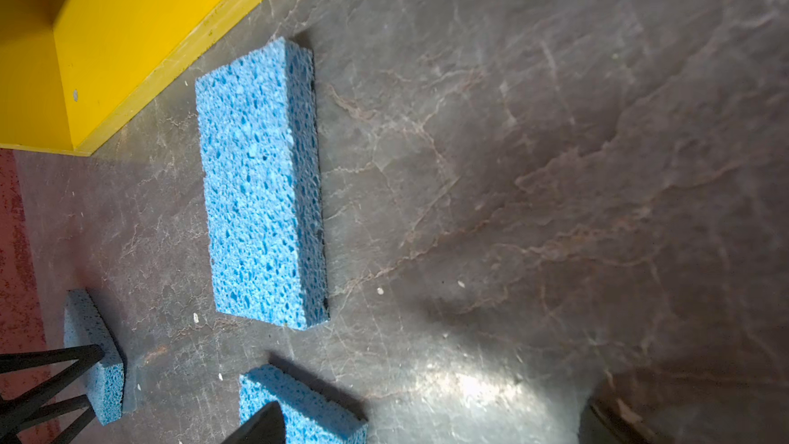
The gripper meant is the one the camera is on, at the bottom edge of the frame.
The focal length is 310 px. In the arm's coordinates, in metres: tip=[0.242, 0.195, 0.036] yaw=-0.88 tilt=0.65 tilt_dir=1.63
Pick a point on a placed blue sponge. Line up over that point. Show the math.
Placed blue sponge: at (85, 330)
Spot straight below the gripper: (460, 381)
Error right in the picture ~ -0.400 m
Error up in the picture ~ -0.048 m (as if seen from straight overhead; perspective puts the point's pixel above the landing spot)
Picture right, in the arm's axes = (cos(yaw), sin(yaw)) = (cos(-0.88), sin(-0.88)) = (0.637, -0.771)
Picture up, in the arm's axes = (-sin(yaw), cos(yaw)) = (0.771, 0.637)
Move = error right * picture right + error up * picture up = -0.400 * (0.637, -0.771) + (-0.048) * (0.771, 0.637) = (-0.292, 0.278) m
Target = tip + move = (0.242, 0.195) + (-0.292, 0.278) = (-0.050, 0.473) m
Length of the move = sqrt((-0.292)**2 + 0.278**2) = 0.403 m
Lined up already (within 0.02 m)? 0.403 >= 0.02, so no
